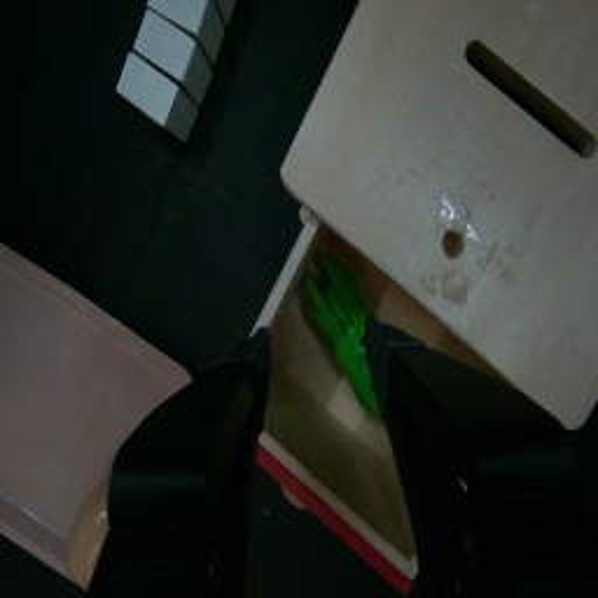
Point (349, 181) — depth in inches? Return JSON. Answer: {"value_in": 6.3}
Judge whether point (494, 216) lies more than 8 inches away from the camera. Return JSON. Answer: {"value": false}
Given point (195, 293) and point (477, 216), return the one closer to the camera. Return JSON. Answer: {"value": "point (477, 216)"}
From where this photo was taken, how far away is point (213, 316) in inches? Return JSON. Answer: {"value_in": 11.2}
